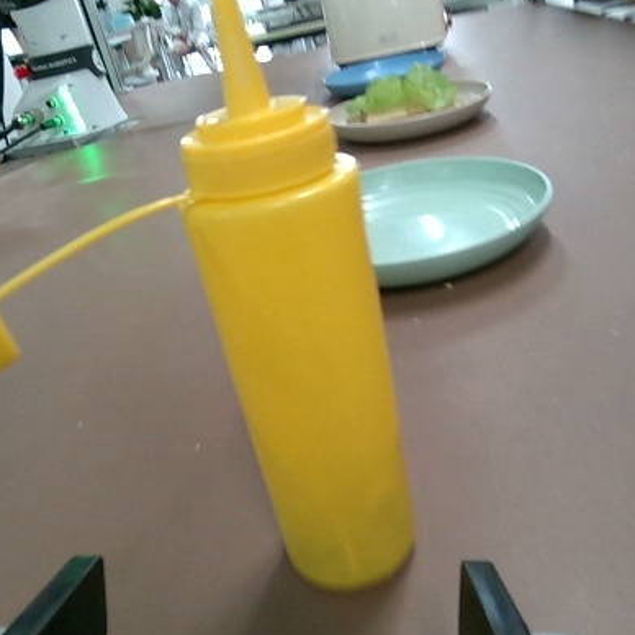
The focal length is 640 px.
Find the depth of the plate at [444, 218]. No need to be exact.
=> 46 centimetres
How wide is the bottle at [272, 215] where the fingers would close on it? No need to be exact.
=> 4 centimetres
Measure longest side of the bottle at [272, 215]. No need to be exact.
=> 17 centimetres
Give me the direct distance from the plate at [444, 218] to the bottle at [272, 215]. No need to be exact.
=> 33 centimetres
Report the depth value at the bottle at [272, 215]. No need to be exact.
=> 14 centimetres
